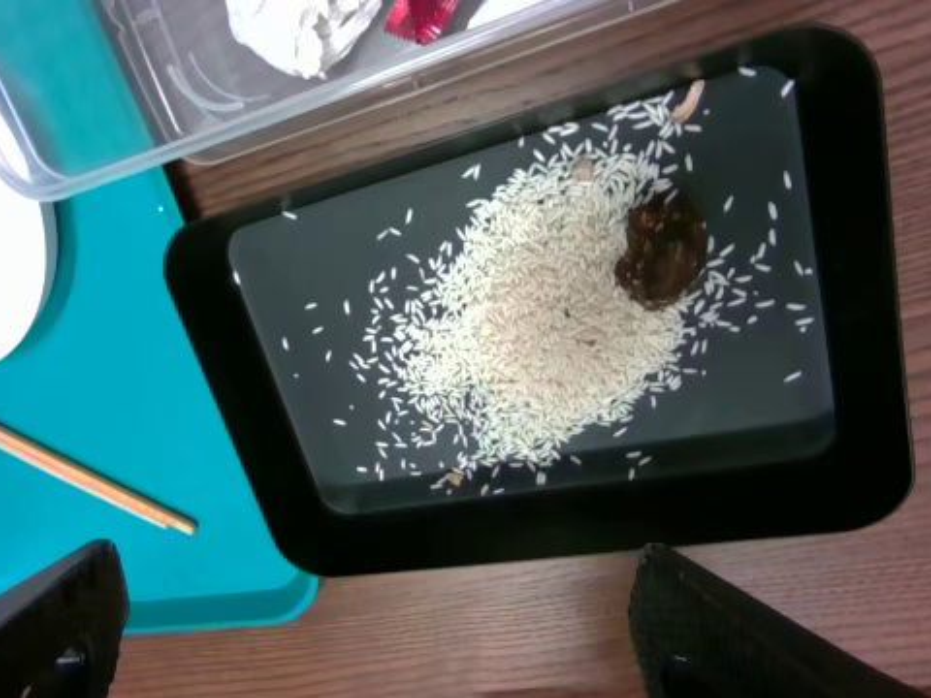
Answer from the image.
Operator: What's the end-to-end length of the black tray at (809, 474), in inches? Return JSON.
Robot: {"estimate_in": 11}
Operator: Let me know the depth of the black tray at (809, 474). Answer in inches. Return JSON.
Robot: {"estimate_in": 11}
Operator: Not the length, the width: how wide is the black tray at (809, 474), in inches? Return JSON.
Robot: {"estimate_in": 8}
